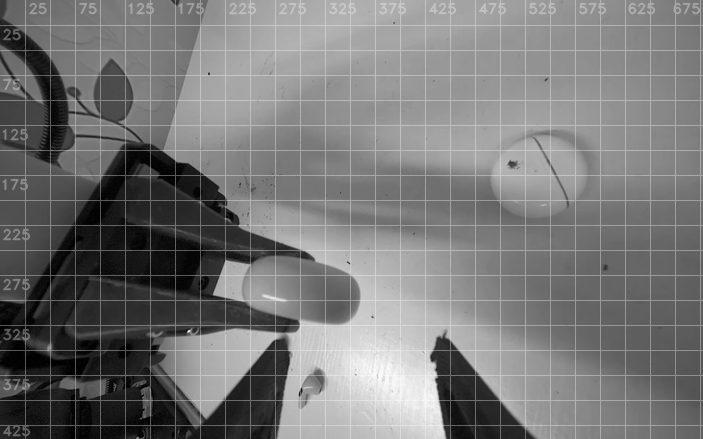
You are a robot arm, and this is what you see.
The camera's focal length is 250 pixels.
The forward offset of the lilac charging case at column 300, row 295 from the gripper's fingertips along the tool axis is one centimetre.
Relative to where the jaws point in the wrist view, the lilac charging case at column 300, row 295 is two centimetres up.
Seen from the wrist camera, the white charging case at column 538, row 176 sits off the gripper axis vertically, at four centimetres up.
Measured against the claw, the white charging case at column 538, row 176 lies right.
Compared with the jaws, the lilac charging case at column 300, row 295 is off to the left.
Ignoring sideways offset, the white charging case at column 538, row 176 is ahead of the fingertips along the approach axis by eight centimetres.
